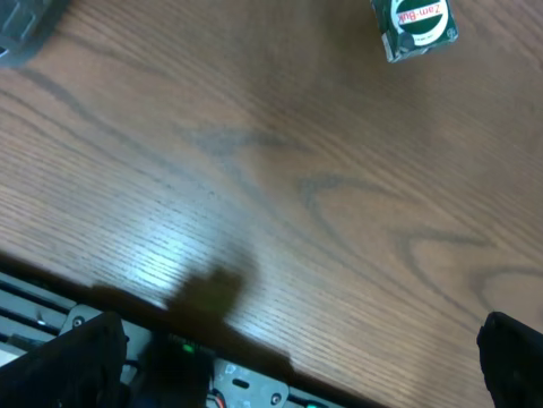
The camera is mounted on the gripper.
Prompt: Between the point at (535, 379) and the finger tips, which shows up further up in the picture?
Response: In the picture, the finger tips appear further up.

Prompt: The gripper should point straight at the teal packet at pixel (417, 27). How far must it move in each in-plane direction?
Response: The end effector points straight at the teal packet at pixel (417, 27) after shifting 0.106 m right and 0.070 m up.

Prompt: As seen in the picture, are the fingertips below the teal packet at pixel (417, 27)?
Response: Yes.

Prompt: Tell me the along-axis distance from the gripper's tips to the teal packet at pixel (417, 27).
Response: For the fingertips to be even with the teal packet at pixel (417, 27), the arm must advance 0.288 m.

